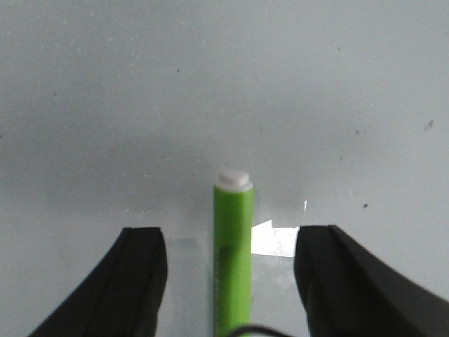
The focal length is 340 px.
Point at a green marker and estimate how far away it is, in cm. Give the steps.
Position in the image: (234, 189)
Edge pixels: (214, 253), (250, 253)
Apparent size = 250 - 214 = 36 px
True size ~ 1.6 cm
Distance = focal length * true size / apparent size = 340 * 1.6 / 36 = 15.1 cm
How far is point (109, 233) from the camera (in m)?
0.150
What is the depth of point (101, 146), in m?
0.142
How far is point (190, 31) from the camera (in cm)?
13.5
